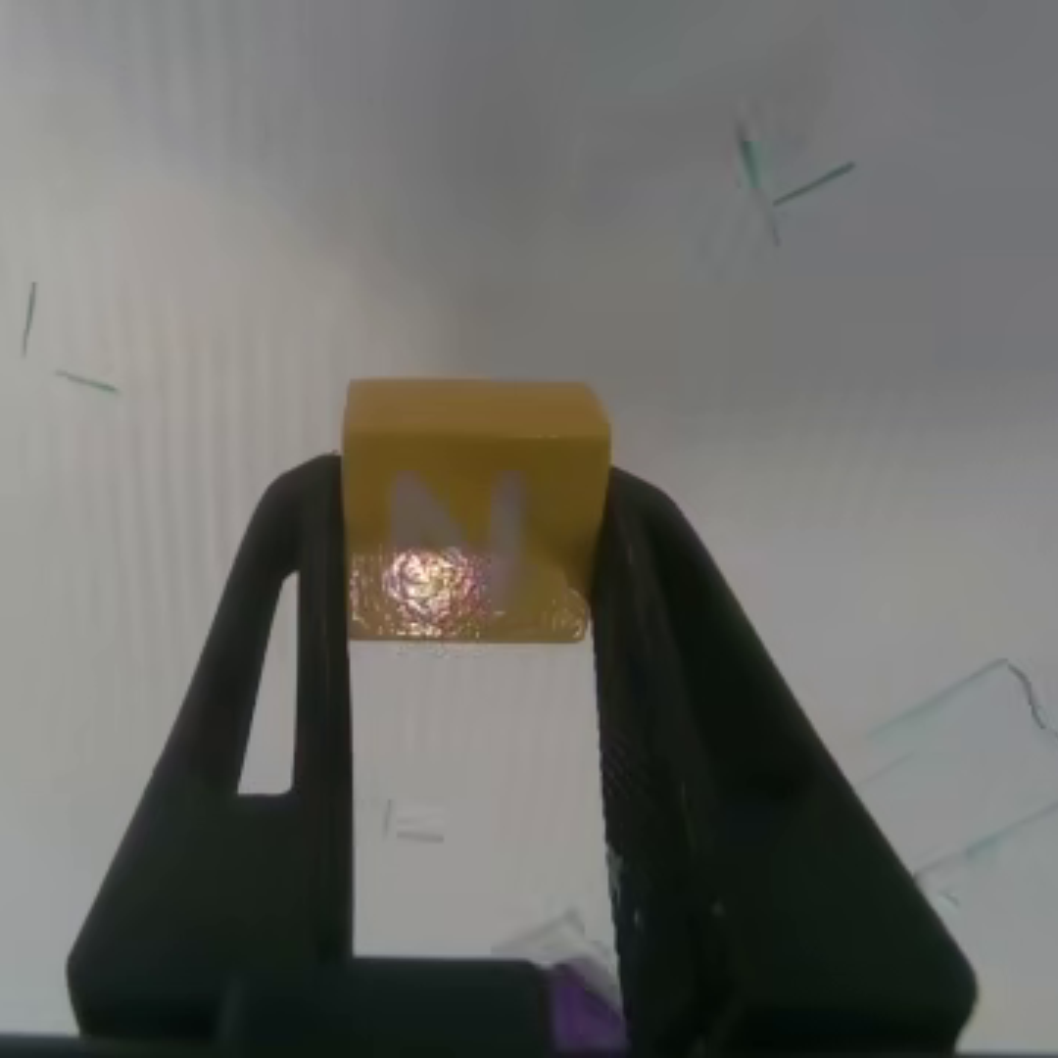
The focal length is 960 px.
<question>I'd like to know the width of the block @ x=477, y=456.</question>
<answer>approx. 3.0 centimetres</answer>
